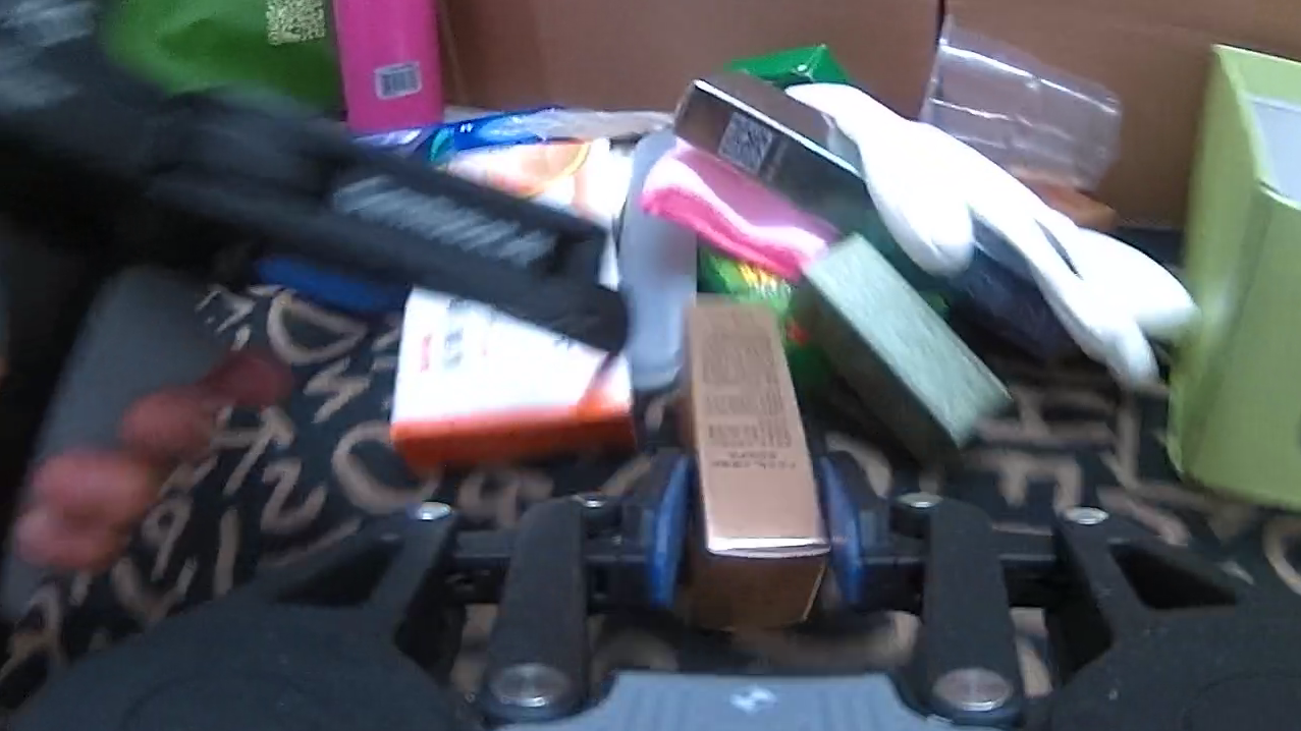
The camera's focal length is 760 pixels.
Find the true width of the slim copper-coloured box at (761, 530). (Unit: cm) 1.9 cm
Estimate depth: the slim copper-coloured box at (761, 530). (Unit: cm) 11.2 cm
